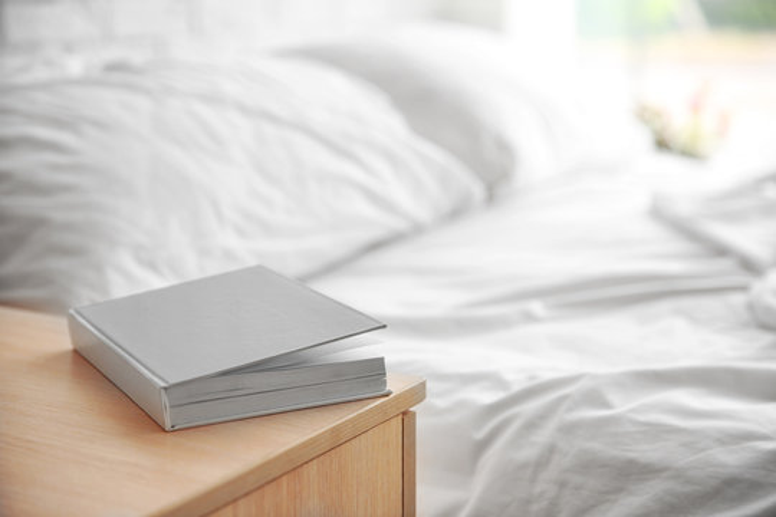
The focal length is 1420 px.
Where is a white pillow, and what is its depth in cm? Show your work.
Location: (485, 101)
Endpoints: (295, 49), (637, 147)
Span in the image = √((637 - 295)² + (147 - 49)²) = 356 px
Real span ≈ 55.1 cm
Depth = focal length × real span / span in the image = 1420 × 55.1 / 356 = 219.8 cm
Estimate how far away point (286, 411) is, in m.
1.195
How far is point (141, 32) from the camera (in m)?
2.095
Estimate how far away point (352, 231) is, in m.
1.752
